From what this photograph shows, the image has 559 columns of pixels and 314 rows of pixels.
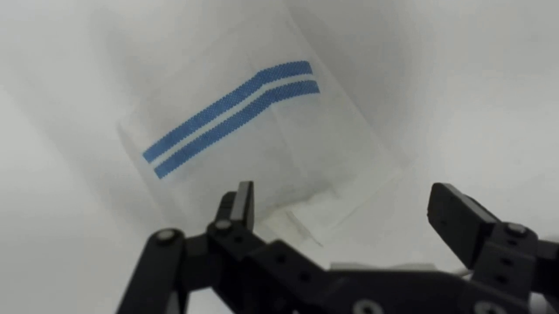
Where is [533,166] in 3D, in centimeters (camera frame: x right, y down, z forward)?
(26.3, 0.9, 33.5)

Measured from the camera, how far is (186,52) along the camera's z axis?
245 millimetres

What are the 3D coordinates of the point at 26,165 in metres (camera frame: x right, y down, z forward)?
(-0.212, 0.006, 0.267)

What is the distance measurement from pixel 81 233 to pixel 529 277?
33.5cm

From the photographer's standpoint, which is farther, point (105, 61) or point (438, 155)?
point (438, 155)

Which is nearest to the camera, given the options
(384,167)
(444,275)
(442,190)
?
(444,275)

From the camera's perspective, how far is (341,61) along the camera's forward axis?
0.26 metres

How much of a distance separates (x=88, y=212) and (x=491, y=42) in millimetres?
385

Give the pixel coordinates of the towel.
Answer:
[262,127]

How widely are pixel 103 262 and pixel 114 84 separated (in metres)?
0.18

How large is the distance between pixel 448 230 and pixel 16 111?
0.30 metres

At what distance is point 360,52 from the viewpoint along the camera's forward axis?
10.32 inches

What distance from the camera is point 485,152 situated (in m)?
0.32

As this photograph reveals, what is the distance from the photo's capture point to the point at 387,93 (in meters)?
0.28

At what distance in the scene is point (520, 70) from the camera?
28.7cm

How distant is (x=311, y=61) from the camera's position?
26.0 cm

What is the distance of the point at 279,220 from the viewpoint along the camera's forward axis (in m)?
0.33

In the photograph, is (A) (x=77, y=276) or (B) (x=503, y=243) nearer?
(B) (x=503, y=243)
